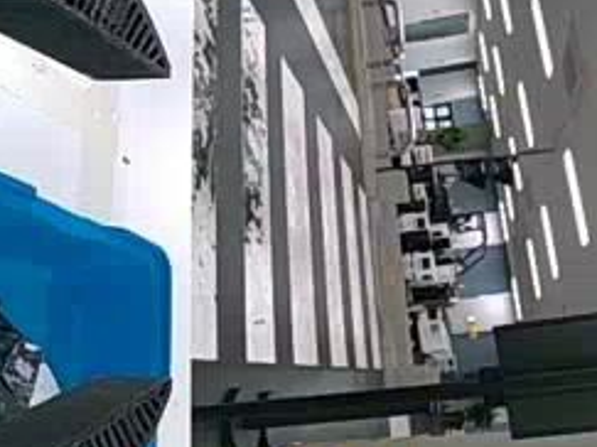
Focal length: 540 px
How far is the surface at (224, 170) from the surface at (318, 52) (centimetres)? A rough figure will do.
That's roughly 295 centimetres.
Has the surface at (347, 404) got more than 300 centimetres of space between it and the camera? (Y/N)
N
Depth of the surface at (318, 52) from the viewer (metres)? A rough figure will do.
Maybe 5.28 metres.
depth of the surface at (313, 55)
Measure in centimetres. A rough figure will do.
About 502 centimetres from the camera.
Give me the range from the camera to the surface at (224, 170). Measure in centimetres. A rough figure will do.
The depth is 276 centimetres.
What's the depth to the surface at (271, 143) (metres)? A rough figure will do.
3.50 metres or so.
